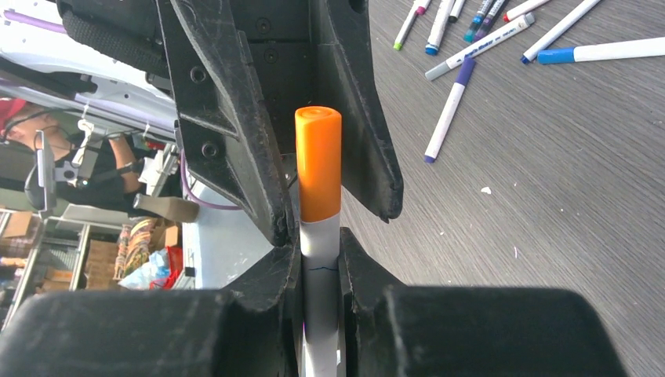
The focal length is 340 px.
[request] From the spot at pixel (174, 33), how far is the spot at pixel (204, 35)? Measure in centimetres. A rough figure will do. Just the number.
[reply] 3
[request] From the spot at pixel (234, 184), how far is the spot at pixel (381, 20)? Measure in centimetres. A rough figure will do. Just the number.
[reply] 50
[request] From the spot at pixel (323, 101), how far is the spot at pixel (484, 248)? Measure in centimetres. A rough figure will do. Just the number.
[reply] 25
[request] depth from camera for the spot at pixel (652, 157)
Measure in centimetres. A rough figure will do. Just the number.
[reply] 24
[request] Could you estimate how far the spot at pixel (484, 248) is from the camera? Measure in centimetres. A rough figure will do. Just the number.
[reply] 32
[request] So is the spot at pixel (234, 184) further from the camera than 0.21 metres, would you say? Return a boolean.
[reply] false
